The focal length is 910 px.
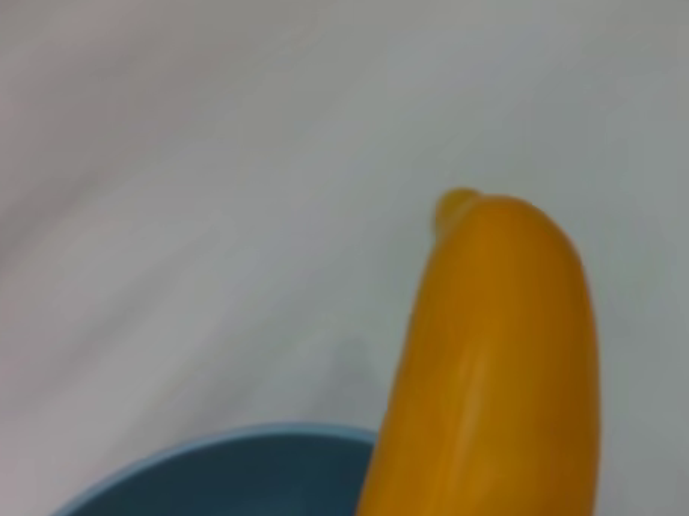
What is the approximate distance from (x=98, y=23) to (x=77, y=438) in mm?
301

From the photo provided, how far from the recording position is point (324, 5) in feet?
1.715

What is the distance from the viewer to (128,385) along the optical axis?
357 mm

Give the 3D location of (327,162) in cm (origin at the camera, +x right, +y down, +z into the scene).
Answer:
(-0.8, -4.4, 42.7)

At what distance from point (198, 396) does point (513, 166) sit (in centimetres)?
16.7

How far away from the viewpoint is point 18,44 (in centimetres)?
55.9

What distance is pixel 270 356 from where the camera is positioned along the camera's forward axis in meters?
0.352

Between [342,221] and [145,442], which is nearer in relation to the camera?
[145,442]

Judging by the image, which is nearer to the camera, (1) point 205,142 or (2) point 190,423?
(2) point 190,423

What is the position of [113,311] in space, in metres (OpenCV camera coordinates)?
(-0.096, 0.022, 0.387)

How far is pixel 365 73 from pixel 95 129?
14.2cm

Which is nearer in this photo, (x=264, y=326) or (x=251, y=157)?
(x=264, y=326)

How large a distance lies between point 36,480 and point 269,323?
3.97 inches

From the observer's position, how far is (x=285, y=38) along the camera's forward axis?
507mm

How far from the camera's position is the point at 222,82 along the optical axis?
0.490m

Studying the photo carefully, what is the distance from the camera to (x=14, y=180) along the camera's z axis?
0.465 metres

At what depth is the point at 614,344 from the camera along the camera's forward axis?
1.057ft

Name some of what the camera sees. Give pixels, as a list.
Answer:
- banana (492, 412)
